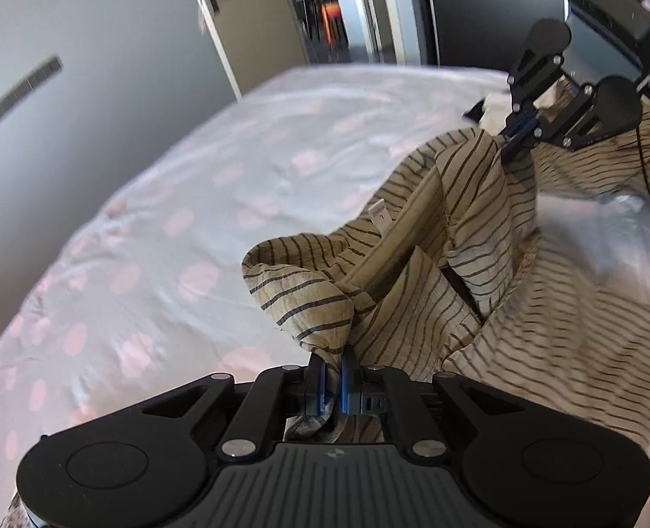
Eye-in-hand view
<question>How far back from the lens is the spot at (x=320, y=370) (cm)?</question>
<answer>About 11.6 centimetres</answer>
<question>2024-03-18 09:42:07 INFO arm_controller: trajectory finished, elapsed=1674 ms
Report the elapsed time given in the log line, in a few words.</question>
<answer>1674 ms</answer>
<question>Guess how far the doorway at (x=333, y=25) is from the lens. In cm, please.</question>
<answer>About 253.8 centimetres</answer>
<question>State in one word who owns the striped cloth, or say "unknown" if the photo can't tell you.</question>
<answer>Unknown</answer>
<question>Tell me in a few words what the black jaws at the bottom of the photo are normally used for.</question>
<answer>Gripping and holding objects</answer>
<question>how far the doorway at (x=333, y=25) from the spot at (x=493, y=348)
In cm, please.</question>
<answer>About 330.7 centimetres</answer>
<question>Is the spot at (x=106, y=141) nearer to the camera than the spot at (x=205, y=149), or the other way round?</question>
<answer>The spot at (x=205, y=149)</answer>
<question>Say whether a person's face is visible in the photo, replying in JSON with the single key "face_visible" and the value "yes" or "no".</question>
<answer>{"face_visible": "no"}</answer>
